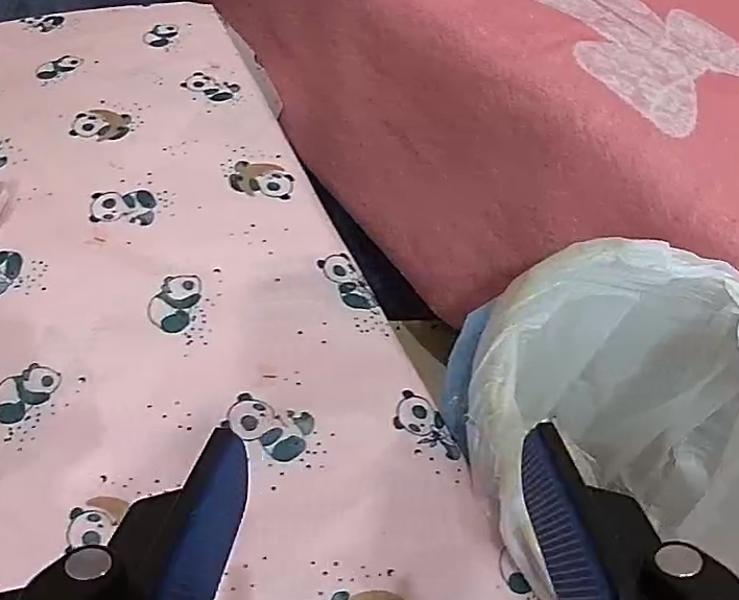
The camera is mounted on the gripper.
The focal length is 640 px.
[request] What's the distance to the pink panda-print cloth at (15, 324) from the camera position?
[reply] I'd estimate 26 centimetres.
[request] What's the depth to the pink blanket at (589, 63)?
[reply] Roughly 42 centimetres from the viewpoint.
[request] Work out how far the point at (333, 45) is from the camera's viewpoint.
[reply] About 52 centimetres.
[request] Length of the straight line joining the pink panda-print cloth at (15, 324) and the pink blanket at (589, 63)?
[reply] Just about 40 centimetres.
